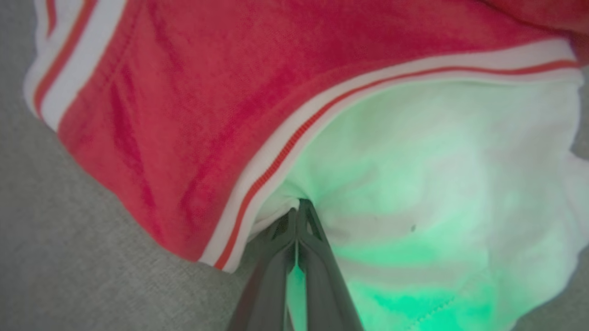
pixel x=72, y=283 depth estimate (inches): 2.9
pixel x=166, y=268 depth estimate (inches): 2.9
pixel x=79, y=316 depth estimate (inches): 2.9
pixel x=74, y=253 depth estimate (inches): 2.9
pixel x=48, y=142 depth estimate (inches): 2.9
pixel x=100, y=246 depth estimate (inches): 2.9
